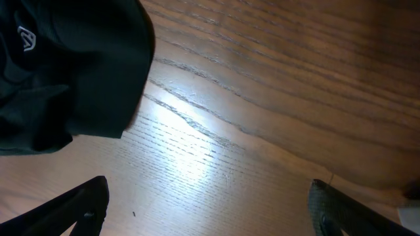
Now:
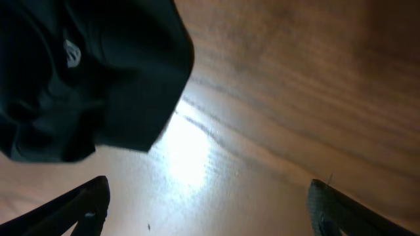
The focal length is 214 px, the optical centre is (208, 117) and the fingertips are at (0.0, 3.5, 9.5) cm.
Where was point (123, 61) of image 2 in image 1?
[81, 44]
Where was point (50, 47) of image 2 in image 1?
[2, 31]
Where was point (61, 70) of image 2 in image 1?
[15, 55]
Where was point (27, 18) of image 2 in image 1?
out of view
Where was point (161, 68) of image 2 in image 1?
[122, 50]
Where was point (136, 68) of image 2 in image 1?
[98, 51]
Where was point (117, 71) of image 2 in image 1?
[78, 55]
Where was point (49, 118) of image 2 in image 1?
[14, 106]
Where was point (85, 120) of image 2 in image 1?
[53, 107]
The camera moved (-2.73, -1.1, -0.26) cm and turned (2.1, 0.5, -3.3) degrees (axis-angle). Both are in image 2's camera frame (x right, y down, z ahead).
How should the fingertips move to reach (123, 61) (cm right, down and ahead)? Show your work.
Match in image 1: (81, 44)
Lens distortion: small
Corrected for the turn = (81, 44) rotated by (-2.1, -0.5, 3.3) degrees = (84, 45)
Parallax in x = 84 - 123 = -39 px
Pixels from centre = 84 - 208 = -124 px
Depth = (focal length * move right - pixels from centre * move ahead) / parallax = (214 * (-2.73) - (-124) * (-0.26)) / (-39) = (-584.22 - 32.24) / (-39) = -616.46 / (-39) = 15.8 cm
Right of the camera = (x - centre x) * depth / focal length = (123 - 208) * 15.8 / 214 = -6.3 cm
Down from the camera = (y - centre y) * depth / focal length = (61 - 117) * 15.8 / 214 = -4.1 cm
Offset = (right, down, depth) - fingertips = (-6.3, -4.1, 15.8) - (0.0, 3.5, 9.5) = (-6.3, -7.6, 6.3) cm
If I closed now, would that point be between the fingertips? no
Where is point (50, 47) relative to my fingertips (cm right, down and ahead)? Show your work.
Match in image 1: (2, 31)
Lens distortion: small
Corrected for the turn = (2, 31) rotated by (-2.1, -0.5, 3.3) degrees = (7, 28)
Parallax in x = 7 - 50 = -43 px
Pixels from centre = 7 - 208 = -201 px
Depth = (focal length * move right - pixels from centre * move ahead) / parallax = (214 * (-2.73) - (-201) * (-0.26)) / (-43) = (-584.22 - 52.26) / (-43) = -636.48 / (-43) = 14.8 cm
Right of the camera = (x - centre x) * depth / focal length = (50 - 208) * 14.8 / 214 = -10.9 cm
Down from the camera = (y - centre y) * depth / focal length = (47 - 117) * 14.8 / 214 = -4.8 cm
Offset = (right, down, depth) - fingertips = (-10.9, -4.8, 14.8) - (0.0, 3.5, 9.5) = (-10.9, -8.3, 5.3) cm
If I closed now, would that point be between the fingertips? no
